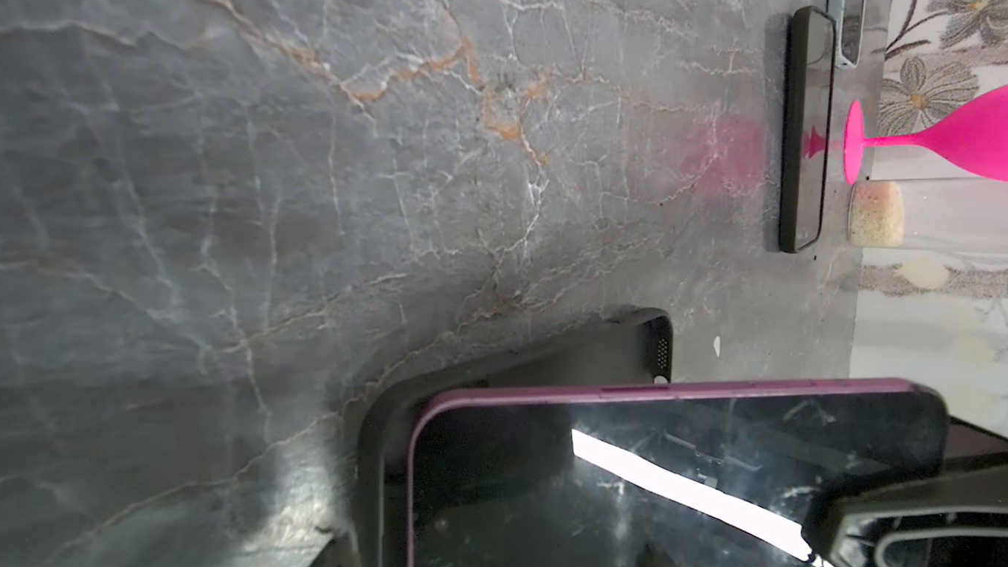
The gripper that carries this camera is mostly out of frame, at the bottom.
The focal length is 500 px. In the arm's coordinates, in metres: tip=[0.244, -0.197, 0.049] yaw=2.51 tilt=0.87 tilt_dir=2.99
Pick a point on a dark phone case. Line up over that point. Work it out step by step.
Dark phone case: pixel (807, 18)
Going straight down, the gripper lands at: (403, 507)
Offset right in the picture ≈ 0.307 m
Offset up in the picture ≈ 0.178 m
Picture right, in the arm's axes = (cos(yaw), sin(yaw)) = (cos(2.51), sin(2.51)) = (-0.807, 0.590)
Picture up, in the arm's axes = (-sin(yaw), cos(yaw)) = (-0.590, -0.807)
Move = offset right * picture right + offset up * picture up = 0.307 * (-0.807, 0.590) + 0.178 * (-0.590, -0.807) = (-0.353, 0.037) m
Goal = tip + move = (0.244, -0.197) + (-0.353, 0.037) = (-0.109, -0.160) m
Length of the move = sqrt((-0.353)^2 + 0.037^2) = 0.355 m
Lined up already (within 0.02 m)? 0.355 >= 0.02, so no
